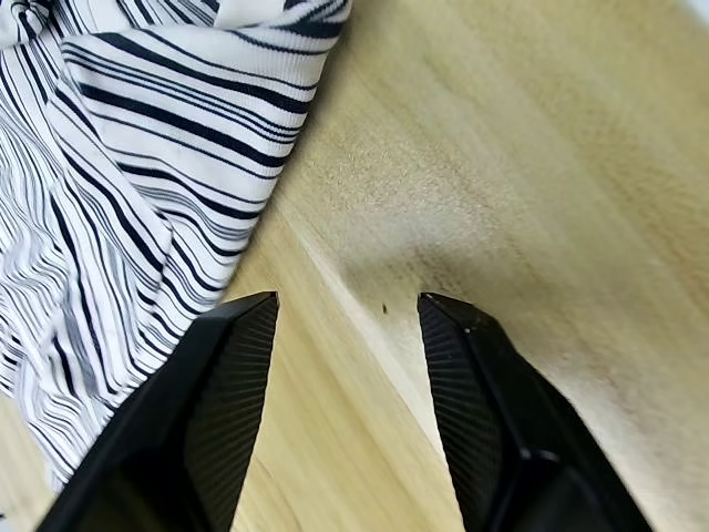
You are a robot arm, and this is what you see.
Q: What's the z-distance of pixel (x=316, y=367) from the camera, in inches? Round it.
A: The camera is 6 inches from pixel (x=316, y=367).
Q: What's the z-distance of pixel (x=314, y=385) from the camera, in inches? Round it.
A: The camera is 6 inches from pixel (x=314, y=385).
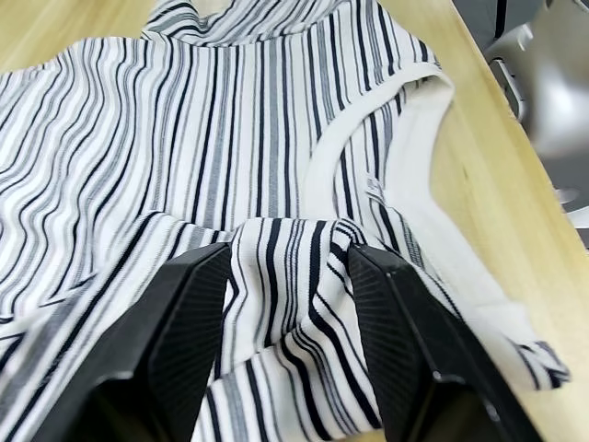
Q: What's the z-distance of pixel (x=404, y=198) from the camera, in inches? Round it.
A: The camera is 5 inches from pixel (x=404, y=198).
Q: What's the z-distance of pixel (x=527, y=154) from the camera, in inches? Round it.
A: The camera is 6 inches from pixel (x=527, y=154).
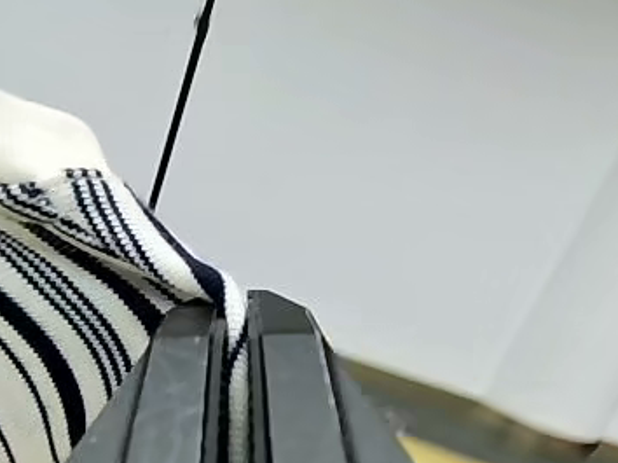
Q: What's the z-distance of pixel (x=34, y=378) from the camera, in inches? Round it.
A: The camera is 4 inches from pixel (x=34, y=378).
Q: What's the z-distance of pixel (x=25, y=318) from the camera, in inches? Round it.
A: The camera is 4 inches from pixel (x=25, y=318).
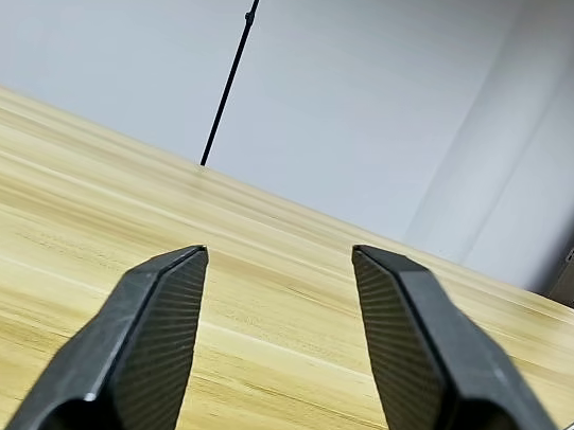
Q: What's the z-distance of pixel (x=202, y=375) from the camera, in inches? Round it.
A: The camera is 7 inches from pixel (x=202, y=375).
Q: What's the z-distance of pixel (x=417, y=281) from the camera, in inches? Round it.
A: The camera is 3 inches from pixel (x=417, y=281).
